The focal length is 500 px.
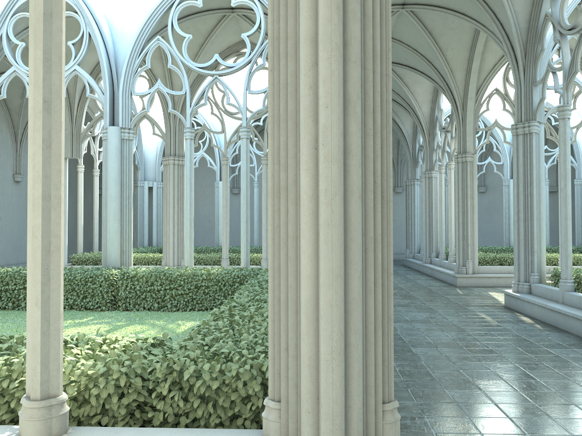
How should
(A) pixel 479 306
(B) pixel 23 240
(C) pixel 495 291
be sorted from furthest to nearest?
(B) pixel 23 240 > (C) pixel 495 291 > (A) pixel 479 306

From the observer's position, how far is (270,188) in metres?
2.87

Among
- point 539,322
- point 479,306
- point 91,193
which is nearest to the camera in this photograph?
point 539,322

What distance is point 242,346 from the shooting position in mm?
3576

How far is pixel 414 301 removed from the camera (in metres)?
12.2

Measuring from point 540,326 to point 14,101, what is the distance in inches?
799

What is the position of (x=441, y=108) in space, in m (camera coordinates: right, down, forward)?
(5.65, -4.10, 18.88)

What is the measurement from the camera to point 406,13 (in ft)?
45.1

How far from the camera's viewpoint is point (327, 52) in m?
2.58

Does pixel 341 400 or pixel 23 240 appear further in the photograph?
pixel 23 240

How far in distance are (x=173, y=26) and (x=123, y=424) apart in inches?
446

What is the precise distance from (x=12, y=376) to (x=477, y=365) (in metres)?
5.34

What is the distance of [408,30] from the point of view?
48.8 ft

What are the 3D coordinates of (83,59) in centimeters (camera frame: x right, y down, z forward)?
(-479, -366, 1162)

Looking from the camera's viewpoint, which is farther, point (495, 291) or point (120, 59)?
point (495, 291)

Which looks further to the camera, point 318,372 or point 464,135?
point 464,135

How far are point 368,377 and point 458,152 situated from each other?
14.2m

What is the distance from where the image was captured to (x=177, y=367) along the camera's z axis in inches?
128

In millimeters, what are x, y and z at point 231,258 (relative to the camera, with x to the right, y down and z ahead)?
(-1930, 1321, 16381)

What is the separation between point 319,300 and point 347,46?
1.35 metres

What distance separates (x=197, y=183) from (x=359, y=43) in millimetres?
26853

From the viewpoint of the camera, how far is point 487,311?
34.9 feet

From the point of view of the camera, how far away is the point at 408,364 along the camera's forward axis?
6.56 m
